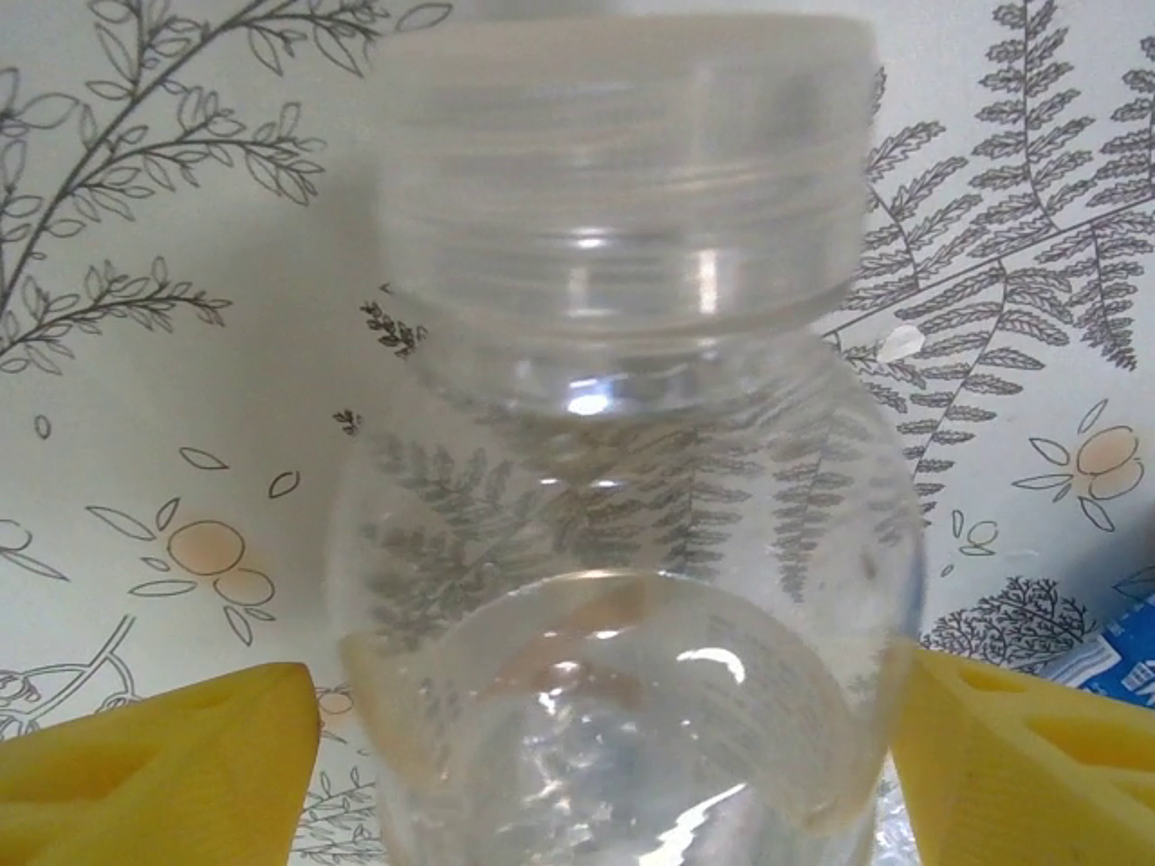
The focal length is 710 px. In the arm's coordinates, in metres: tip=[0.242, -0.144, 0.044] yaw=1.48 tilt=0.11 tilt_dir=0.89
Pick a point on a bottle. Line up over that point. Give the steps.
Bottle: pixel (627, 554)
Spot straight below the gripper: (576, 540)
Error right in the image ≈ 0.008 m
Error up in the image ≈ -0.004 m
Image right, in the arm's axes = (cos(yaw), sin(yaw)) = (cos(1.48), sin(1.48)) = (0.091, 0.996)
Image up, in the arm's axes = (-sin(yaw), cos(yaw)) = (-0.996, 0.091)
Move = error right · image right + error up · image up = 0.008 · (0.091, 0.996) + (-0.004) · (-0.996, 0.091) = (0.005, 0.008) m
New position = tip + move = (0.242, -0.144) + (0.005, 0.008) = (0.247, -0.136) m
Distance to move = √(0.005² + 0.008²) = 0.009 m
Lined up already (within 0.02 m)? 0.009 < 0.02, so yes
